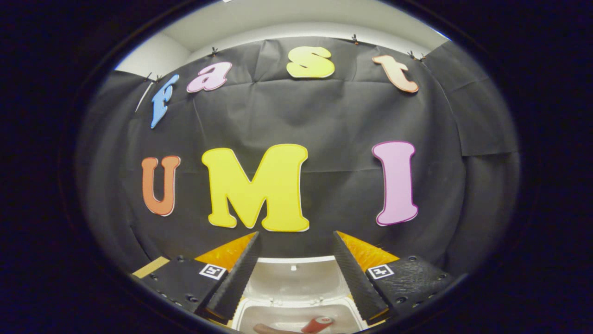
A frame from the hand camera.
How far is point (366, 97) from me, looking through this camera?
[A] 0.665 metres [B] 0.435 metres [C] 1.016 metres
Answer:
B
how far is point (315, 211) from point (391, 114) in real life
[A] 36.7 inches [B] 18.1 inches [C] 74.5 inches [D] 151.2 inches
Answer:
B
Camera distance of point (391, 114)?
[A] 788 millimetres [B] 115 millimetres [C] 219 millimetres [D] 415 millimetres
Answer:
D
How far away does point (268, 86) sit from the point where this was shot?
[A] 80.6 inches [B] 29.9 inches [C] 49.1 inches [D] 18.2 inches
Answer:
D
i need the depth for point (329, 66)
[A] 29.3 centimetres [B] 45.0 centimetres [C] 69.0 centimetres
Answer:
B
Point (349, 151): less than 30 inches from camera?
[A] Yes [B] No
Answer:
A
